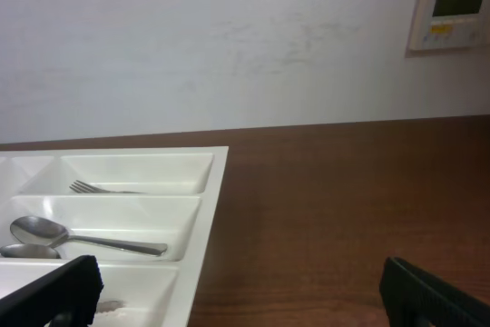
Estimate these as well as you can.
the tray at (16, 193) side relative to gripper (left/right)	left
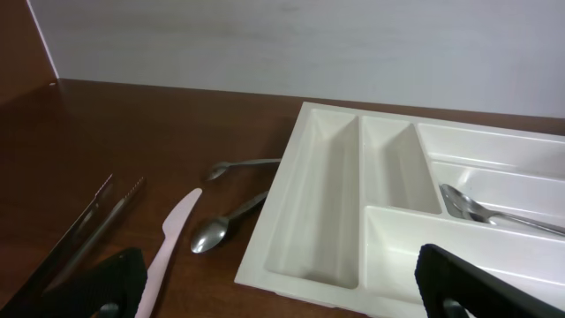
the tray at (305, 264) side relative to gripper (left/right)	right
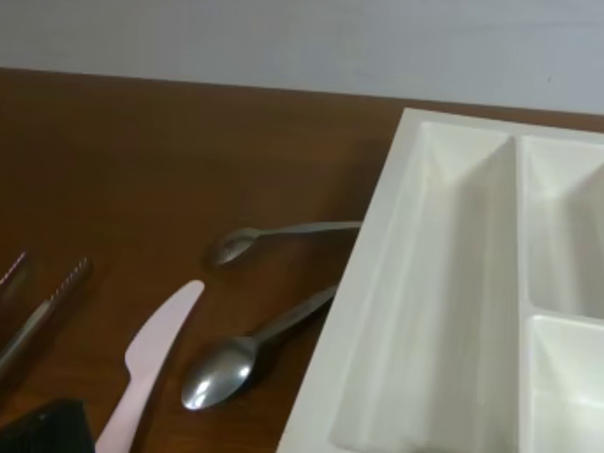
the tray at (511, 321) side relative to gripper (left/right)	right
